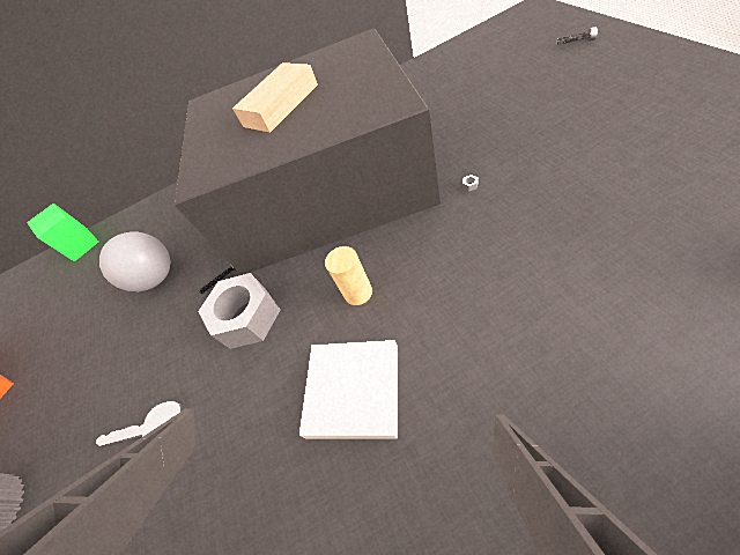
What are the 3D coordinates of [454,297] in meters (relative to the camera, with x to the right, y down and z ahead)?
(0.048, 0.012, 0.205)

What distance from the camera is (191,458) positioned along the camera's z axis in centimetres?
19.1

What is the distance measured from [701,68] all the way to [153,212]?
449 mm

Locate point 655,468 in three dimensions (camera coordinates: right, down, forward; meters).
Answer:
(0.113, 0.076, 0.142)

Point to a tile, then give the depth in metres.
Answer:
(352, 391), 0.181 metres

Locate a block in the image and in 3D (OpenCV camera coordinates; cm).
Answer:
(275,96), at (-5.5, -10.6, 21.0)

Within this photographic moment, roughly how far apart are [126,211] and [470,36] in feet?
1.237

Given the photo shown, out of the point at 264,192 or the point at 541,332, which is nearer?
the point at 541,332

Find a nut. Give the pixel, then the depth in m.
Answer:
(229, 304), 0.232 m

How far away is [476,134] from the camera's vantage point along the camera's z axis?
278 mm

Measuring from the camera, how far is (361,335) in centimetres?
20.6

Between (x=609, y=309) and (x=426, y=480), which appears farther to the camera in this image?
(x=609, y=309)

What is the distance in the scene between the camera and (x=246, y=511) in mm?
170

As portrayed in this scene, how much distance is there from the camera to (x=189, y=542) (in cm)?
16.8

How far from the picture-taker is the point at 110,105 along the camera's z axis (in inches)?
21.24

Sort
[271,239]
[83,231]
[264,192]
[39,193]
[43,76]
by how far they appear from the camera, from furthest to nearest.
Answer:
[39,193] → [43,76] → [83,231] → [271,239] → [264,192]

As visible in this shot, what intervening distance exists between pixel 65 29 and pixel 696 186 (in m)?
0.690

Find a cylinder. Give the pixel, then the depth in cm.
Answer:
[348, 275], 19.3 cm

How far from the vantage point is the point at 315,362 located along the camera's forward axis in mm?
195

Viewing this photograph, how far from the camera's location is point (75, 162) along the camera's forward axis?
0.569m

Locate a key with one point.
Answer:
(148, 424)

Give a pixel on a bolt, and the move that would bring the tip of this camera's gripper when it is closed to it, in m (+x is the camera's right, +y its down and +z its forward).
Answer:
[214,281], offset (-0.100, -0.053, 0.123)

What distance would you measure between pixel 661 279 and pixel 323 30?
626mm
